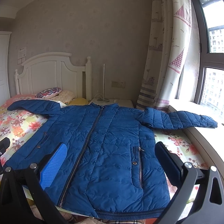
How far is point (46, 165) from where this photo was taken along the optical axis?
0.066 m

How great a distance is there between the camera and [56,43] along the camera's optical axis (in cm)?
109.3

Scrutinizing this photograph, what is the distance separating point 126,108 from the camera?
2.143 feet

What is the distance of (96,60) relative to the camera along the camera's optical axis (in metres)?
1.187

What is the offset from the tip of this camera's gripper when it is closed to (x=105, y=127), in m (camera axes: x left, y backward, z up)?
(0.030, -0.319, -0.028)

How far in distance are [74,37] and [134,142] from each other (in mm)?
1407

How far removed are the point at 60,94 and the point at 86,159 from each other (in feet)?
3.502

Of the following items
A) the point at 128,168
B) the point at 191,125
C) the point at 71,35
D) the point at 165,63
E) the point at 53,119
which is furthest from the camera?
the point at 71,35

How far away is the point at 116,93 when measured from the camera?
1338 mm

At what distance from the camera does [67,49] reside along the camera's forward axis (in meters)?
1.134

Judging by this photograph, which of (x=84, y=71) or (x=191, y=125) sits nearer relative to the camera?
(x=191, y=125)

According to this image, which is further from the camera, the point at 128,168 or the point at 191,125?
the point at 191,125

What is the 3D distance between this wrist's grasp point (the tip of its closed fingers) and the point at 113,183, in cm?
14.9

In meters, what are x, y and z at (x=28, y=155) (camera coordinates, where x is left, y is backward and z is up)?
(0.285, -0.255, -0.145)

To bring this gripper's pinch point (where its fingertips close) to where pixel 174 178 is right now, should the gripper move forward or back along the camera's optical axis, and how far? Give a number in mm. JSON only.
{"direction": "back", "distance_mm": 67}

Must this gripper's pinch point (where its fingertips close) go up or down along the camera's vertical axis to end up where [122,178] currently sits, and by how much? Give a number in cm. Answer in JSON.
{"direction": "down", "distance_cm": 12.4}

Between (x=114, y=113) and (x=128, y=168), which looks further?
(x=114, y=113)

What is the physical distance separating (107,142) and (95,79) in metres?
1.069

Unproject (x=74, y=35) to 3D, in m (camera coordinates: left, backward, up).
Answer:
(0.477, -1.058, 0.992)

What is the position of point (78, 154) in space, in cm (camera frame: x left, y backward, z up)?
(10.4, -29.5, -12.9)

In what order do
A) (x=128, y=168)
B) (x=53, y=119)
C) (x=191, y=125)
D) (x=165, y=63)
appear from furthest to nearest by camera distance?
(x=165, y=63) > (x=53, y=119) > (x=191, y=125) > (x=128, y=168)

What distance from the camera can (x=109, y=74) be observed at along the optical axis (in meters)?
1.249

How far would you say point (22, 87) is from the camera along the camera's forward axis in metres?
1.320

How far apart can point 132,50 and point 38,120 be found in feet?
3.938

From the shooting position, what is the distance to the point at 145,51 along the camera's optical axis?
1103 millimetres

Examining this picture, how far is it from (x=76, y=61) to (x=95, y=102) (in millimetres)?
596

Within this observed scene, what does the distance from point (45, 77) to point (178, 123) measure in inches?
63.19
